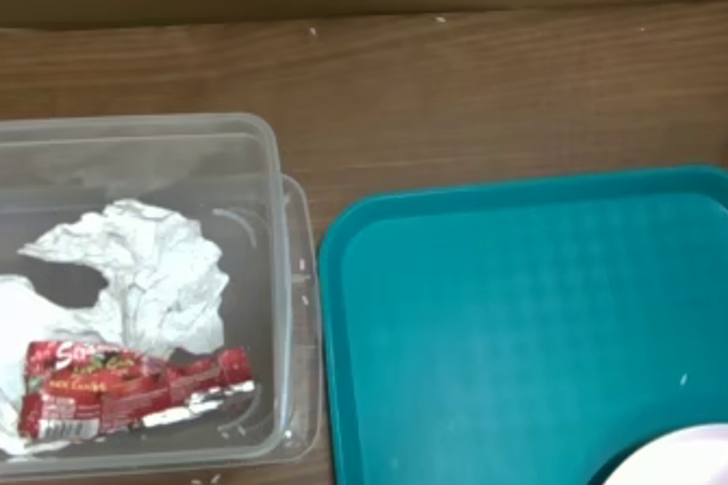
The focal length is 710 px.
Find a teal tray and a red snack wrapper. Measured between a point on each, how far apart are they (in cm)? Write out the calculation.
Teal tray: pixel (561, 320), depth ≈ 46.2 cm
Red snack wrapper: pixel (103, 390), depth ≈ 41.5 cm
Difference in the image plane ≈ 28.7 cm
Depth difference = 46.2 - 41.5 = 4.7 cm
Total distance = √(difference in the image plane² + depth difference²) = √(28.7² + 4.7²) = 29.1 cm
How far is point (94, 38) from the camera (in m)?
0.52
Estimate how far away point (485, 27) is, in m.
0.52
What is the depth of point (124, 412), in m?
0.41
